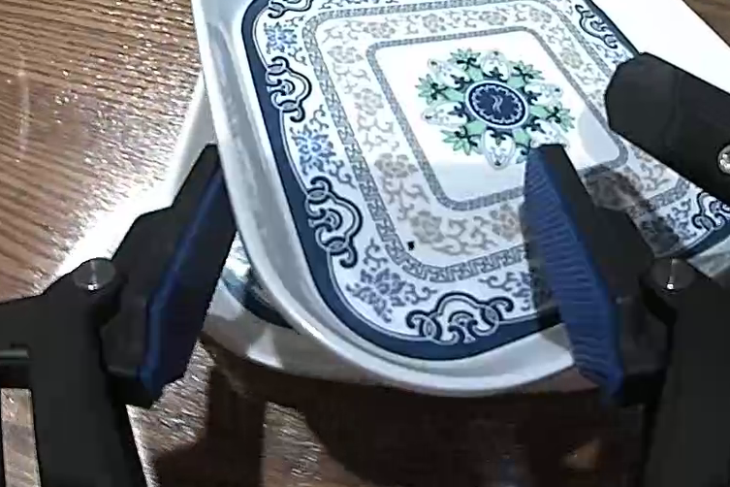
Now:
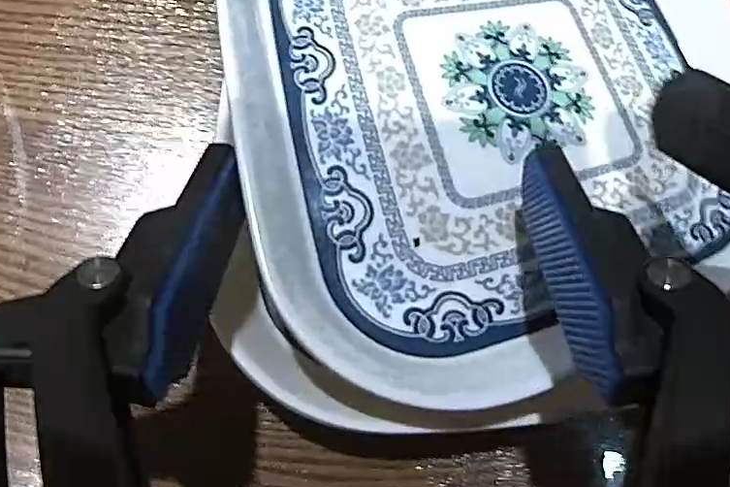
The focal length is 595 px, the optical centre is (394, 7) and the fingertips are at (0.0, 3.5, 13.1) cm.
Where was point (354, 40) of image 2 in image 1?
[328, 67]
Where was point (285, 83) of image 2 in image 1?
[263, 106]
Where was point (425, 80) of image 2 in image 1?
[402, 99]
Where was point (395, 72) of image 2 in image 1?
[371, 93]
